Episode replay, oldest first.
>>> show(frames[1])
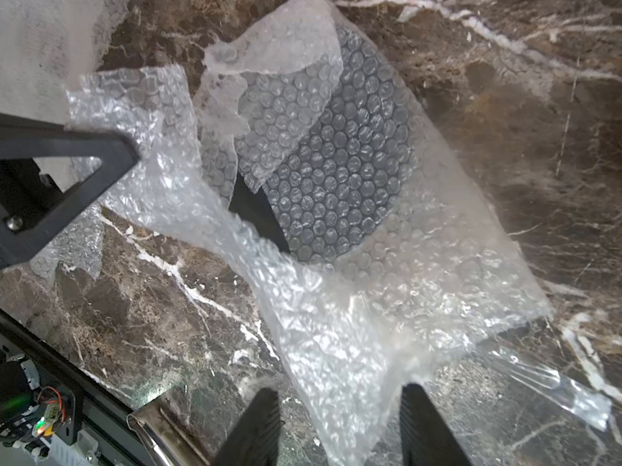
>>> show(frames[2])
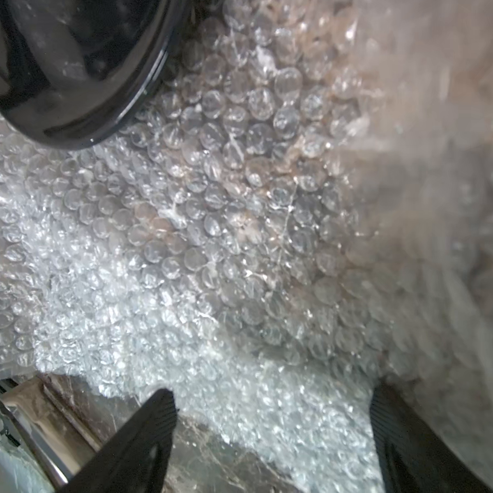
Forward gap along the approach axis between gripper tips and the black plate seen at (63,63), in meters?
Roughly 0.058 m.
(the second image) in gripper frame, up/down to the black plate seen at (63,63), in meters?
Approximately 0.098 m up.
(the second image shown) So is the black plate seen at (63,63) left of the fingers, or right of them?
I'm going with left.
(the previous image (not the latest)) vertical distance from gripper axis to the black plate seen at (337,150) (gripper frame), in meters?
0.032 m up relative to the gripper axis.
